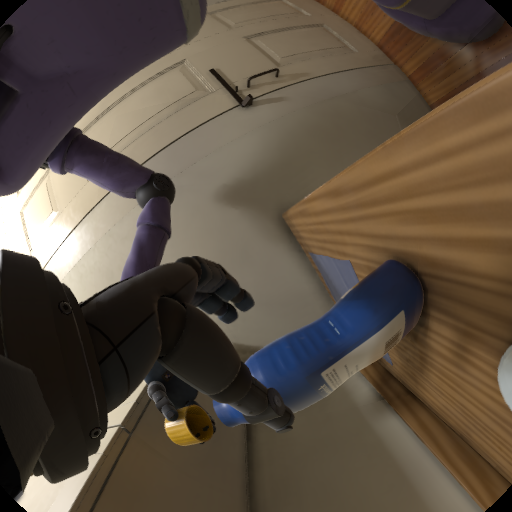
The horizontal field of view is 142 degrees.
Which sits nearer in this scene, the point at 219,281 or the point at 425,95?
the point at 219,281

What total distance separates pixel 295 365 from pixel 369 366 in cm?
41.1

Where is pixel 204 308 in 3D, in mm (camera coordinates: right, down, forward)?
(-41, 42, 158)

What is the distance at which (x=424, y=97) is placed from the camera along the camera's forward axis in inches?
20.64

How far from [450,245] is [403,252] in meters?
0.059

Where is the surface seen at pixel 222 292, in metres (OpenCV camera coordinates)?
(-0.026, 0.028, 0.156)

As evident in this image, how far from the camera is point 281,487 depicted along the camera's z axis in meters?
0.221

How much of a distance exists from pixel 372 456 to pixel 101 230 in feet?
2.829

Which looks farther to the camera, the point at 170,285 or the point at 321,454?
the point at 321,454

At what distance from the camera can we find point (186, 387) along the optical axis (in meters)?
0.252

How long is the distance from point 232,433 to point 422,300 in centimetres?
50.7

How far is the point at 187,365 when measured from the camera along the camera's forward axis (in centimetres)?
6.3

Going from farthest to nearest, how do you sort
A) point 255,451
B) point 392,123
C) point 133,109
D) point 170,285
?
point 392,123
point 133,109
point 255,451
point 170,285

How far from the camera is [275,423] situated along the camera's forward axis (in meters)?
0.085

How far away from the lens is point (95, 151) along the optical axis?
0.934 feet

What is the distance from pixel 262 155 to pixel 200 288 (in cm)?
49.3

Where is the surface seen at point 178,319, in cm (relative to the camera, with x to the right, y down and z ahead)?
(-2.7, 2.2, 6.6)

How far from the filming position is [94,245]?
0.506 metres

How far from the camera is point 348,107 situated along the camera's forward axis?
0.521m

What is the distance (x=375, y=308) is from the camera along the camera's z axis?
14.6cm

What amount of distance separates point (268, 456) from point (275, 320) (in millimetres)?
370

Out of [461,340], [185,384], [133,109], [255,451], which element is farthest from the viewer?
[133,109]

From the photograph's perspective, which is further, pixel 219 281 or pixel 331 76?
pixel 331 76
